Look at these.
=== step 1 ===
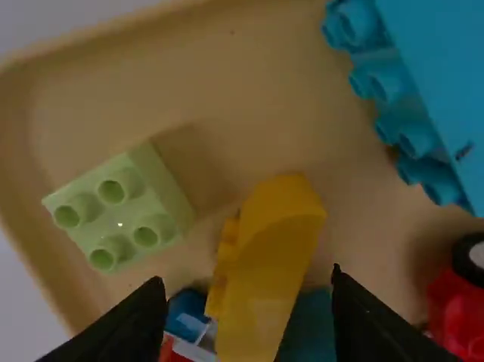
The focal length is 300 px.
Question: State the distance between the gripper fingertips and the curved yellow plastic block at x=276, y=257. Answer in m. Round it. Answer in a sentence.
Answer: The fingertips are 0.02 m from the curved yellow plastic block at x=276, y=257.

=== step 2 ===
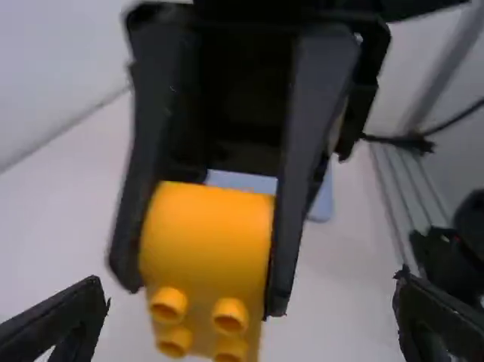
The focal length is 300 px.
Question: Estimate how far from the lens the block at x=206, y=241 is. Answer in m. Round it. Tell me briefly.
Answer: About 0.07 m from the camera.

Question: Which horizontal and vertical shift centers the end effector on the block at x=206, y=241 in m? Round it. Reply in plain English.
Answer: 0.01 m to the left and 0.03 m up, then it's aligned.

